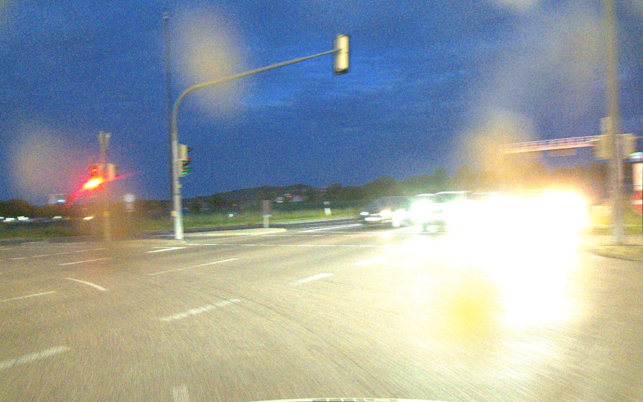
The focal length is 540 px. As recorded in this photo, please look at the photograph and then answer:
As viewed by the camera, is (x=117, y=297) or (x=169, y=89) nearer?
(x=117, y=297)

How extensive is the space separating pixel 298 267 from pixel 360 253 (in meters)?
2.91

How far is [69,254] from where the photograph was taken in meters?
16.7

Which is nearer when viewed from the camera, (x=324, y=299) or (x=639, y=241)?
(x=324, y=299)

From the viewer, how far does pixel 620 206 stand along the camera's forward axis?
1446 cm

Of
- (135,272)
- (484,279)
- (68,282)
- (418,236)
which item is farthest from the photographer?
(418,236)

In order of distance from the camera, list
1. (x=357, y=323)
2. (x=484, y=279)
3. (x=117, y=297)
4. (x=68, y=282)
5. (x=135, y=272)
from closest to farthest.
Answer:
(x=357, y=323) < (x=117, y=297) < (x=484, y=279) < (x=68, y=282) < (x=135, y=272)

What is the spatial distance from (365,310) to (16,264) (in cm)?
1128

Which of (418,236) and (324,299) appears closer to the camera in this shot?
(324,299)

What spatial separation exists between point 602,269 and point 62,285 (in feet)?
34.6

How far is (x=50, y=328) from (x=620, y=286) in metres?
8.44

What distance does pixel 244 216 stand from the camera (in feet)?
119

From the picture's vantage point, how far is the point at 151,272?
478 inches

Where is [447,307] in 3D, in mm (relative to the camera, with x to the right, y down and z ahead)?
(1667, 1438, 7445)

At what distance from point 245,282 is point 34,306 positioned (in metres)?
3.54

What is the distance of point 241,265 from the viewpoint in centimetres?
1295

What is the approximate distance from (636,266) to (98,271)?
38.0 ft

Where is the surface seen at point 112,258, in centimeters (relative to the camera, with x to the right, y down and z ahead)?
(-596, 161, 1505)

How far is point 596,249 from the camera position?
13652 millimetres

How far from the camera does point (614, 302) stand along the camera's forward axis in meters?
7.48

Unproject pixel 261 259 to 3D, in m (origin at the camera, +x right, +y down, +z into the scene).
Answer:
(-1.68, 1.52, 13.92)

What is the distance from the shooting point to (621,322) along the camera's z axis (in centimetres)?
632

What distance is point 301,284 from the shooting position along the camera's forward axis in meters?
9.77
